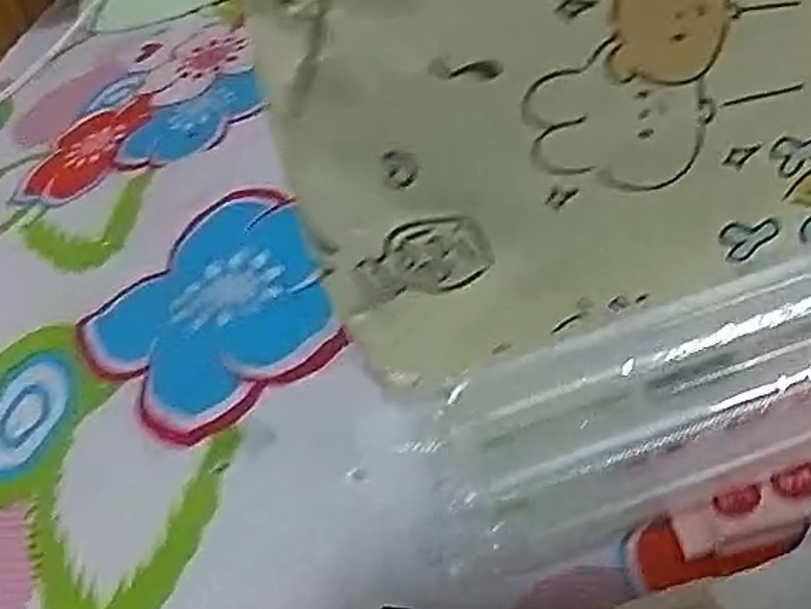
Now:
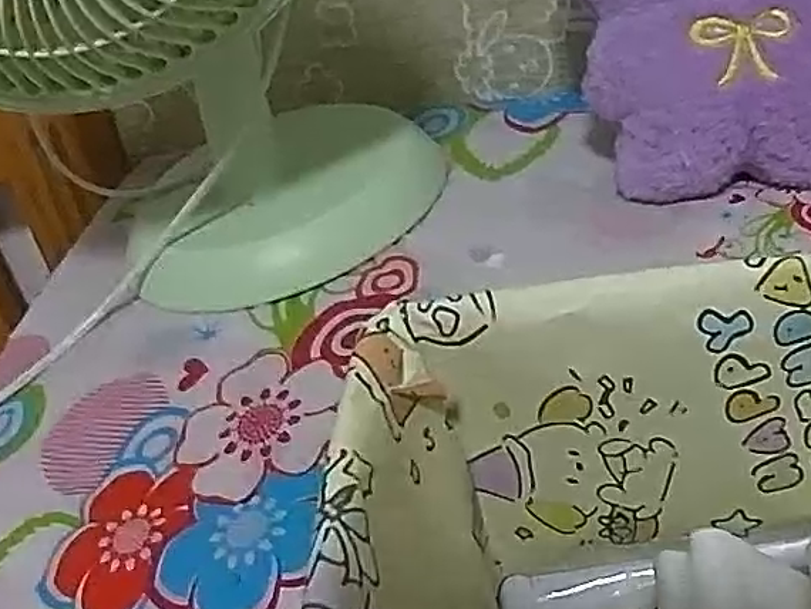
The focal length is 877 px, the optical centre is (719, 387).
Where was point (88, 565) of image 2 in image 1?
[56, 170]
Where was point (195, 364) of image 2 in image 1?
[150, 46]
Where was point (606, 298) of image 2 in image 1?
out of view
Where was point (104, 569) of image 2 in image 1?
[70, 168]
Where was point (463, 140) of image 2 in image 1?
out of view
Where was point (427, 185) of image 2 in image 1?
out of view
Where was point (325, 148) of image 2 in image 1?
out of view
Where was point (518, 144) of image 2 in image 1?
out of view
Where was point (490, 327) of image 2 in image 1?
out of view
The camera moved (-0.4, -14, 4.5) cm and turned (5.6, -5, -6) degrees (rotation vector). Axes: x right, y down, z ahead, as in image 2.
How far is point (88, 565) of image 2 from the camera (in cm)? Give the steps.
Match in image 1: (56, 170)
Lens distortion: too large to triangulate
Estimated depth ~ 23.5 cm
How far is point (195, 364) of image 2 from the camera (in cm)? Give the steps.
Match in image 1: (150, 46)
Lens distortion: too large to triangulate
Estimated depth ~ 31.0 cm
